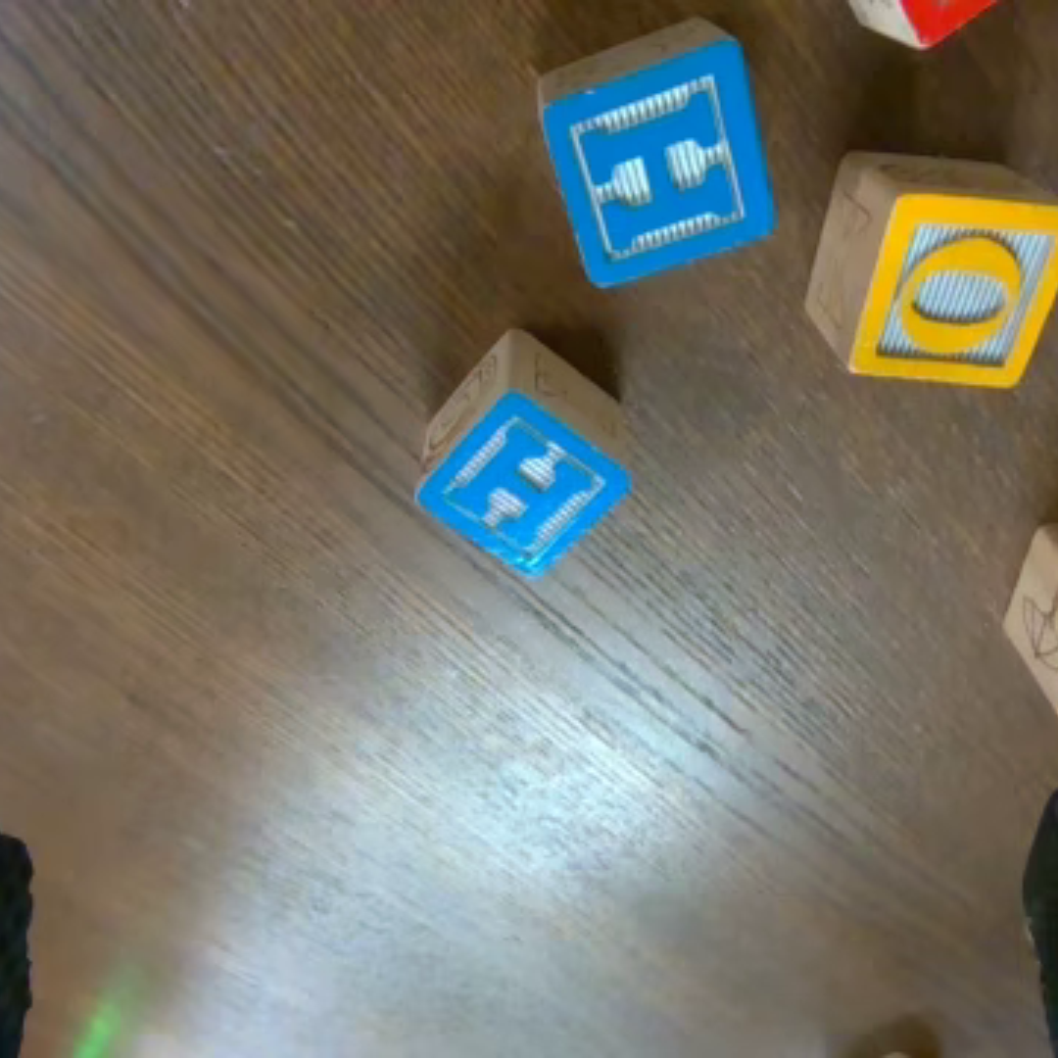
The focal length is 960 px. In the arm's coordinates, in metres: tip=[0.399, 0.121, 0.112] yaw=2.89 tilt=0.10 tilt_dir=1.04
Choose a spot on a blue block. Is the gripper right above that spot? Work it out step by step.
Blue block: at (527, 483)
Where the gripper would land: (510, 453)
Offset right in the picture: about 0.003 m
Offset up in the picture: about -0.007 m
Picture right, in the arm's axes = (cos(yaw), sin(yaw)) = (cos(2.89), sin(2.89)) = (-0.969, 0.249)
Picture up, in the arm's axes = (-sin(yaw), cos(yaw)) = (-0.249, -0.969)
Move = offset right * picture right + offset up * picture up = 0.003 * (-0.969, 0.249) + (-0.007) * (-0.249, -0.969) = (-0.001, 0.008) m
Goal = tip + move = (0.399, 0.121) + (-0.001, 0.008) = (0.398, 0.129) m
Length of the move = sqrt((-0.001)^2 + 0.008^2) = 0.008 m
Lined up (within 0.02 m)? 0.008 < 0.02, so yes
